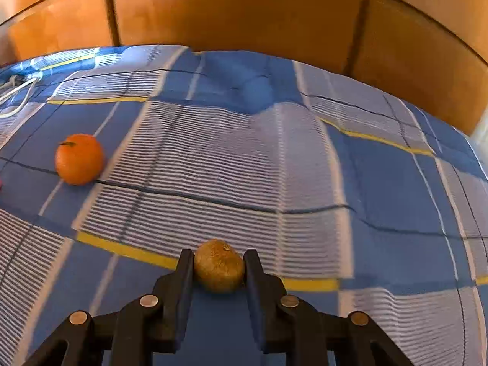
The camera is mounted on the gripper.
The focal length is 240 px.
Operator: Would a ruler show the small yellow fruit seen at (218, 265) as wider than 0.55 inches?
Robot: Yep.
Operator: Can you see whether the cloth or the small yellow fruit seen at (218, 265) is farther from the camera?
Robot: The cloth.
